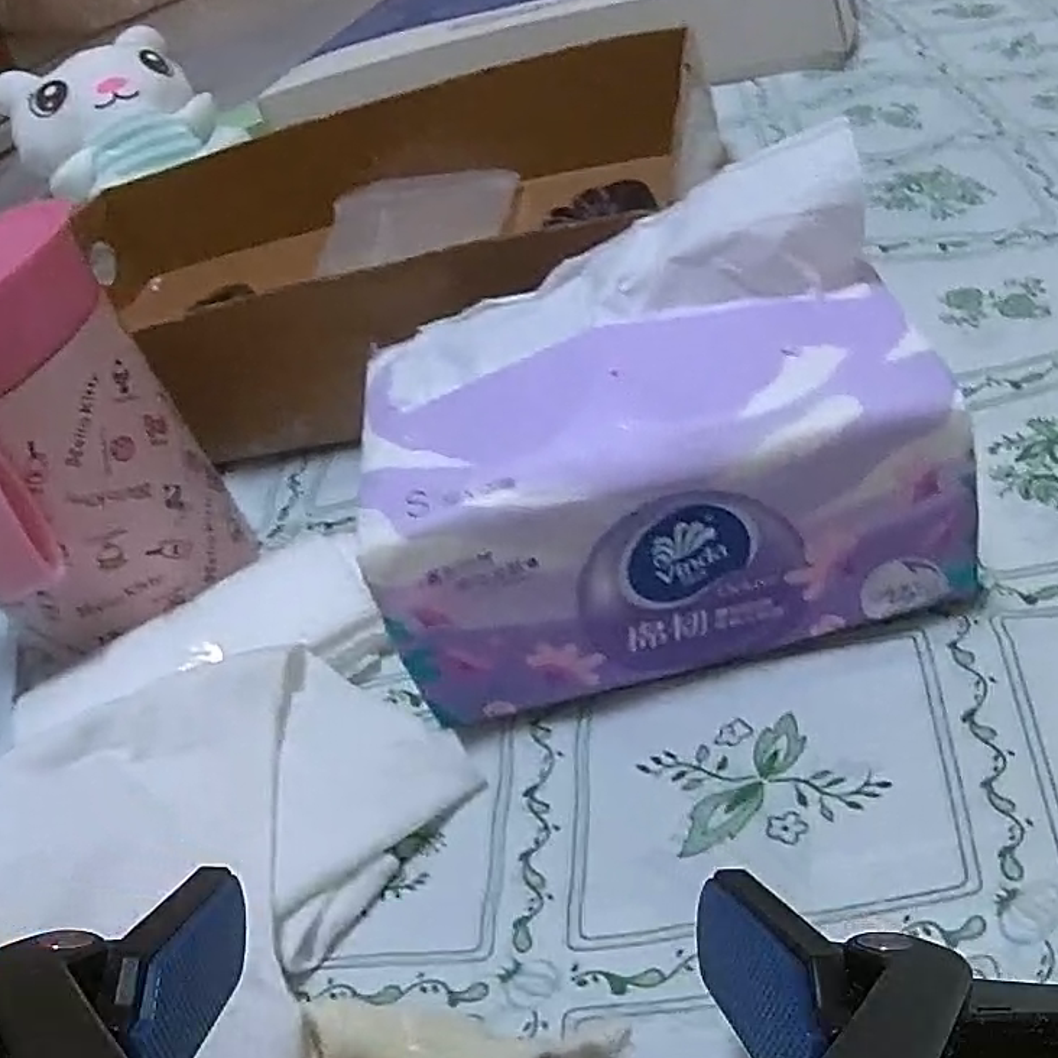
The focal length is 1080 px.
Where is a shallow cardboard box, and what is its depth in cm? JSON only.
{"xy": [260, 346], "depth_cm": 35.1}
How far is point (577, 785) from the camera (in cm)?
24.2
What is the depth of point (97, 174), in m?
0.586
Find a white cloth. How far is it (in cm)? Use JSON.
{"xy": [253, 763], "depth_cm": 25.3}
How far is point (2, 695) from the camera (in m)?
0.332
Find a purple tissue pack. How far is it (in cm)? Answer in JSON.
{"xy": [719, 483], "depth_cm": 21.5}
